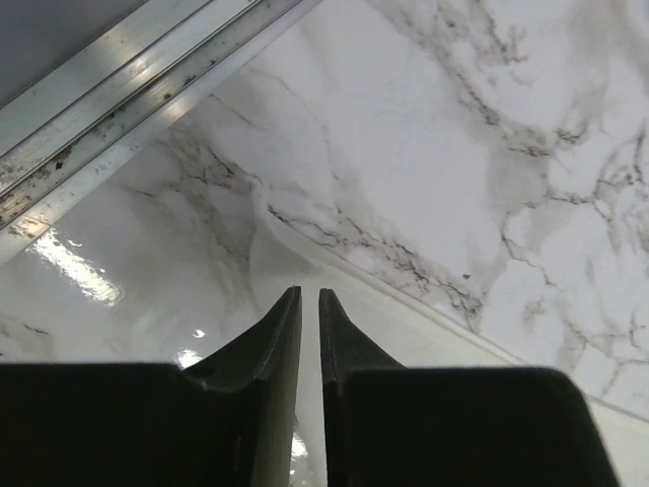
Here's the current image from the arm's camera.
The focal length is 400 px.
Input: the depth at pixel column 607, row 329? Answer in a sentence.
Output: It's roughly 246mm from the lens.
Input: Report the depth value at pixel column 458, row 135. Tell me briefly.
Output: Around 180mm.
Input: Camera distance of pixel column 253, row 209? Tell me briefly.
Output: 162mm.
